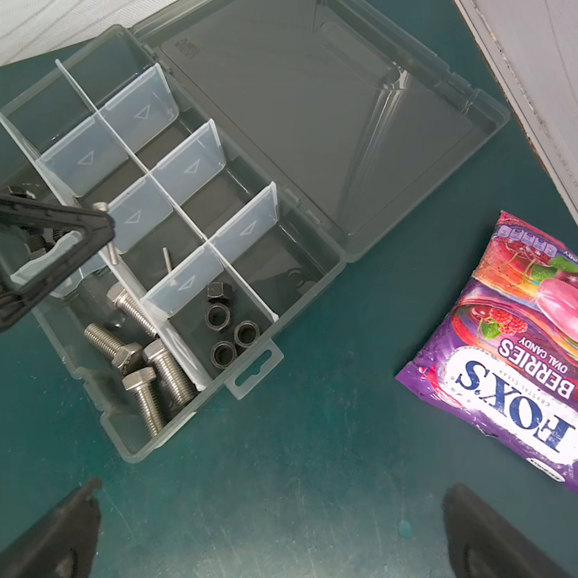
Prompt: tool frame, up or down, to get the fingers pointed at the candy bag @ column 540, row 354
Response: Down.

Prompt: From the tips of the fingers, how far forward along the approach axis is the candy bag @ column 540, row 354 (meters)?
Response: 0.141 meters.

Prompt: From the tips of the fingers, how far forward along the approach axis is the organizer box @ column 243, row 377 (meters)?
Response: 0.144 meters.

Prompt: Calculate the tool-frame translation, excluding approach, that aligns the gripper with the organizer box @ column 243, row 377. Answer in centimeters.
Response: Left by 1.3 centimeters, down by 7.1 centimeters.

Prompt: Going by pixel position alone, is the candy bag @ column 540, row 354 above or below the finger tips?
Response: Above.

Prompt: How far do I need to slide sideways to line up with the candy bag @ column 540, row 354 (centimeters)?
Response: Right by 19.2 centimeters.

